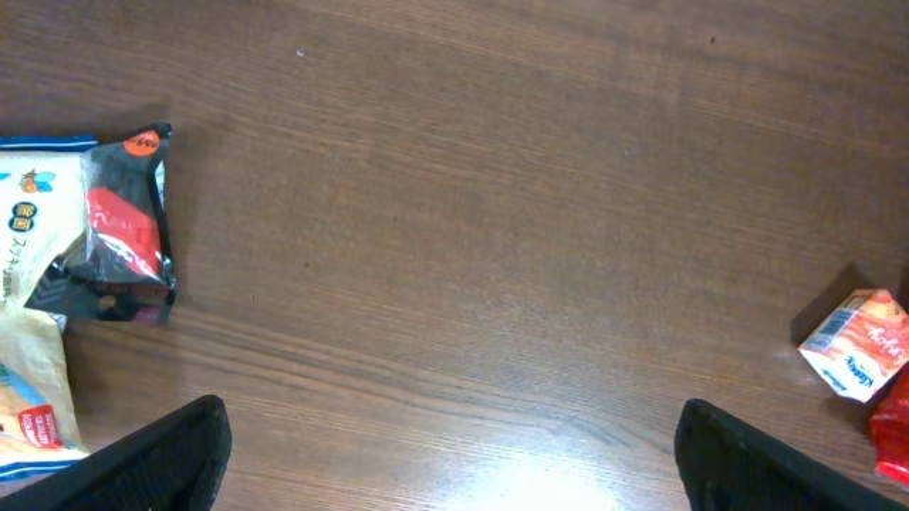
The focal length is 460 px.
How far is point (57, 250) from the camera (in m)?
0.291
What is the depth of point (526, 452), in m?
0.351
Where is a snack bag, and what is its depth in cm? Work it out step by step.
Location: (854, 349)
Endpoints: (827, 380), (900, 307)
Size in pixels = sqrt((900 - 827)^2 + (380 - 307)^2) = 103 px
True size ≈ 8.0 cm
Depth = focal length * true size / size in pixels = 460 * 8.0 / 103 = 35.7 cm
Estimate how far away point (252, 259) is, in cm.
33.4
